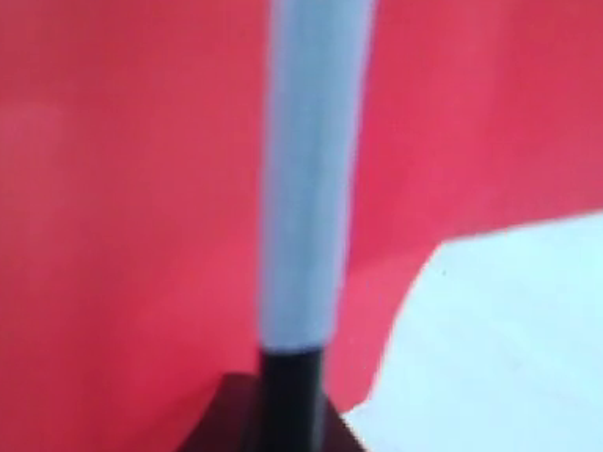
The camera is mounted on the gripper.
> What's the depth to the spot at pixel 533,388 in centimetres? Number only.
30.1
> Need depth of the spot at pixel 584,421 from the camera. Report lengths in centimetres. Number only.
28.4
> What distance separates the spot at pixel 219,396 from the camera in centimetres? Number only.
10.6
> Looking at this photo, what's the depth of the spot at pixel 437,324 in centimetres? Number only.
34.1
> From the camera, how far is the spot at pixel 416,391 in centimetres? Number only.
30.3
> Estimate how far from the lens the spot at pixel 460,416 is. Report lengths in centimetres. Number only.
29.0
